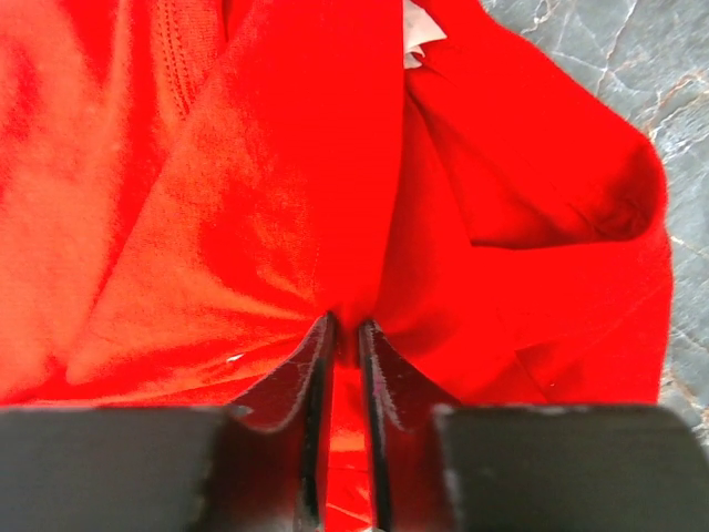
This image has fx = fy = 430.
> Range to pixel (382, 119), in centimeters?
13.2 centimeters.
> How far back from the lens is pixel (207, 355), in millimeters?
157 millimeters.
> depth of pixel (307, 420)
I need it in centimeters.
7.2 centimeters.
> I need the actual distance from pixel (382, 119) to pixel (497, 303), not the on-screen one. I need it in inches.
2.8 inches.
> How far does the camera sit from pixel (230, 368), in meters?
0.160 meters.
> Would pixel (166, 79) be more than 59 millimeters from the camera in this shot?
Yes.
